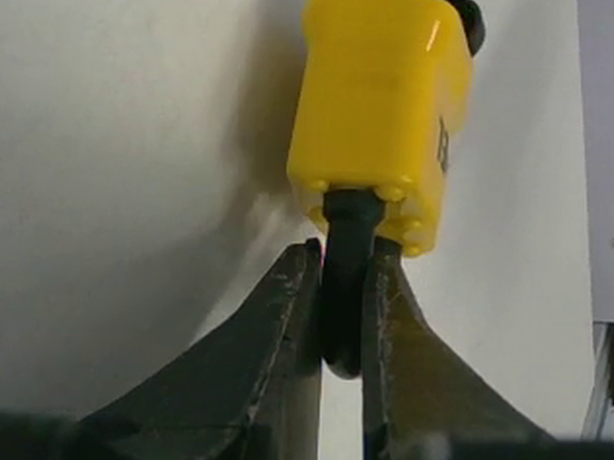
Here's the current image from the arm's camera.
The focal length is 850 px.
What is the distance between the yellow padlock at pixel (x=381, y=114) and pixel (x=188, y=67), measured point to point, in millimetres?
31 mm
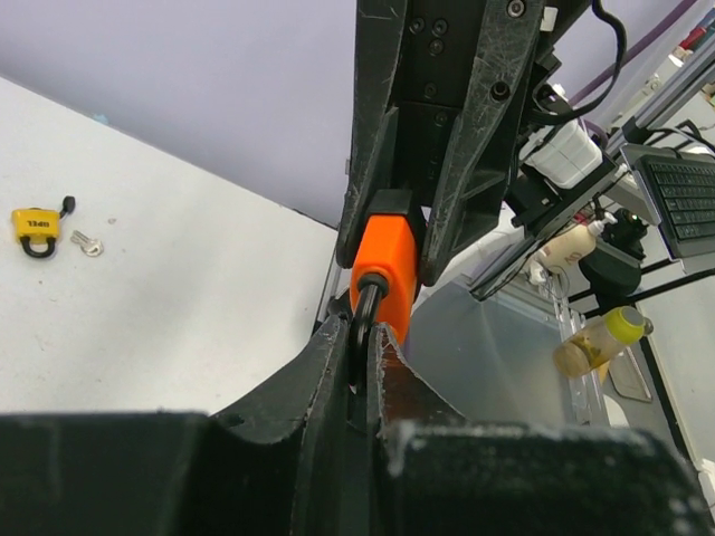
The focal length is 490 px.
What is the distance between the yellow padlock at pixel (x=36, y=227) and the bottle at pixel (x=602, y=341), measured point to point, in millimetres?
892 mm
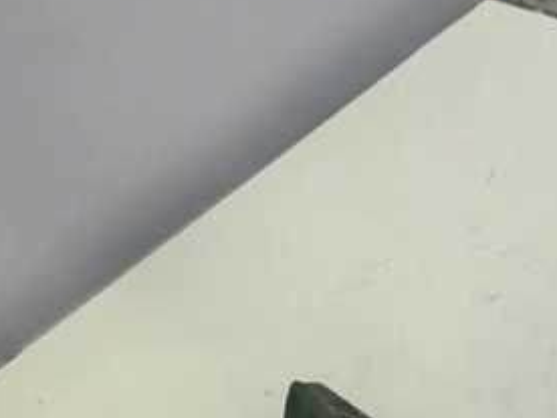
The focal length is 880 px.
What is the distance between pixel (x=289, y=196) and pixel (x=285, y=200), measured point to point, in millimetres?
6 mm
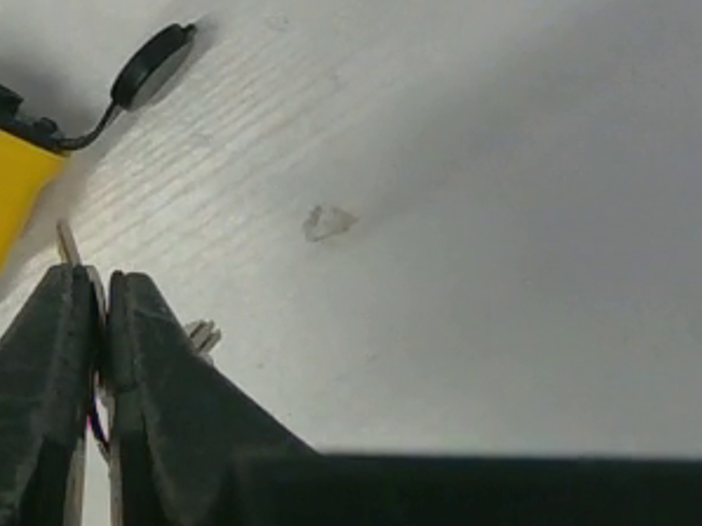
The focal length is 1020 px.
What is the distance between the black cap at pixel (x=156, y=59) and pixel (x=449, y=393), measured point to point, in millimetres?
103 mm
